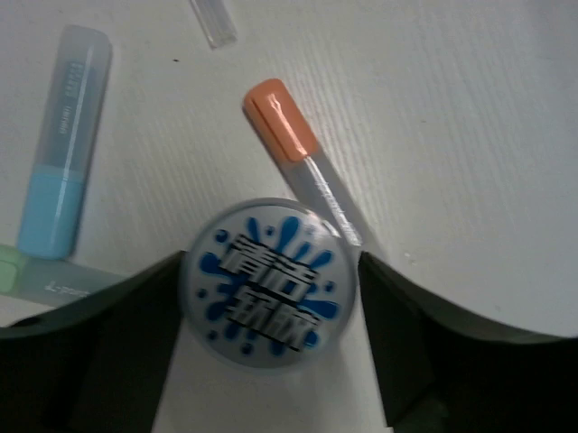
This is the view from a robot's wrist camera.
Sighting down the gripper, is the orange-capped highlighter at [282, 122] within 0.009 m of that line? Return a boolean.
False
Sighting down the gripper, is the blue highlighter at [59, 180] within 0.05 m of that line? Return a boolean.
False
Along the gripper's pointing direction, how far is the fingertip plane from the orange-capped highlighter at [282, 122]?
Roughly 2.8 in.
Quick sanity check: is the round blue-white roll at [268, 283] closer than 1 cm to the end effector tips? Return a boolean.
False
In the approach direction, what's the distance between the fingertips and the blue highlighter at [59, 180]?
Roughly 1.7 in.
